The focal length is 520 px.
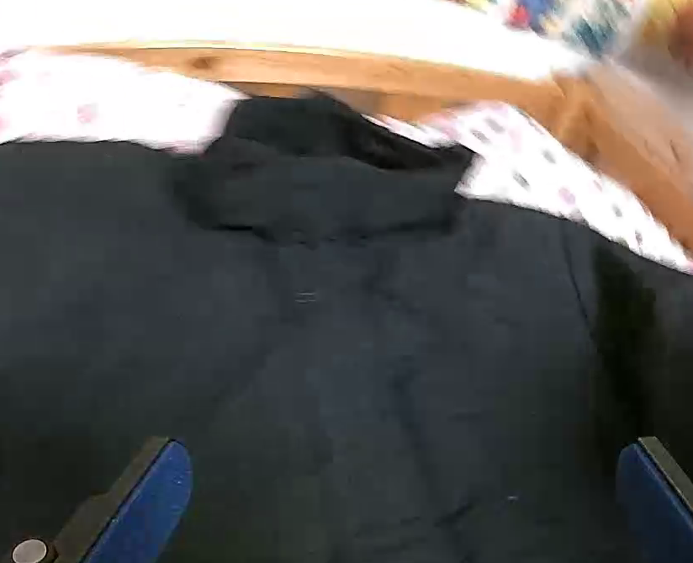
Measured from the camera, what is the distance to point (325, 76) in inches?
28.52

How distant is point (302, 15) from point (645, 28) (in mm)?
708

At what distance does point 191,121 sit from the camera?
1.482 feet

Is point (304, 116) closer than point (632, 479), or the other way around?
point (632, 479)

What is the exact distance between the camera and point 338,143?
40.9 centimetres

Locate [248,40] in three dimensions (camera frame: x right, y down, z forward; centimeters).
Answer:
(-14.8, -34.5, 68.3)

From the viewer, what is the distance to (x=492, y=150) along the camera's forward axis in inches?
22.77

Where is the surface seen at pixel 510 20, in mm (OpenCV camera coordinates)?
(276, -460, 793)

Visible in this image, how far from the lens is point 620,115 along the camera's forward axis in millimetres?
774

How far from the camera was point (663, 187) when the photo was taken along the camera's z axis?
0.694m

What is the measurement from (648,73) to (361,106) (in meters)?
0.572

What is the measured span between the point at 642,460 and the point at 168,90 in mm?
476

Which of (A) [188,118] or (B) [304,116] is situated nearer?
(B) [304,116]

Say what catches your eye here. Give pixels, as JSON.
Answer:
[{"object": "dark jacket", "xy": [262, 348]}]

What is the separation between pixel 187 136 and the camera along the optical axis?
444mm

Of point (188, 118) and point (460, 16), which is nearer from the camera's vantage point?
point (188, 118)

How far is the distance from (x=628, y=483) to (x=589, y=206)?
497 millimetres

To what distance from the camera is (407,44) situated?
0.783 m
